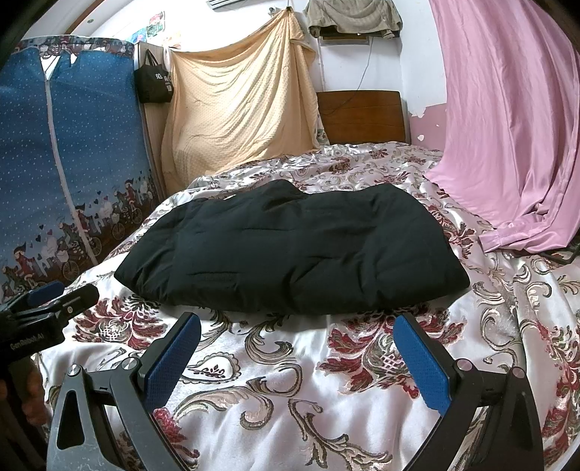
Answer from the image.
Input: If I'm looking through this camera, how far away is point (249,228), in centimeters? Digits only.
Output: 30.5
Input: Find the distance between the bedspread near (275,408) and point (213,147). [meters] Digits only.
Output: 1.536
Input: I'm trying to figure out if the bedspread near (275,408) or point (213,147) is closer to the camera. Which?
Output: bedspread near (275,408)
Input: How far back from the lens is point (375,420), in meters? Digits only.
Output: 0.110
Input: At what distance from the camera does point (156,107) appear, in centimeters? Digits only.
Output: 134.0
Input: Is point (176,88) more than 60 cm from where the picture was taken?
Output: Yep.
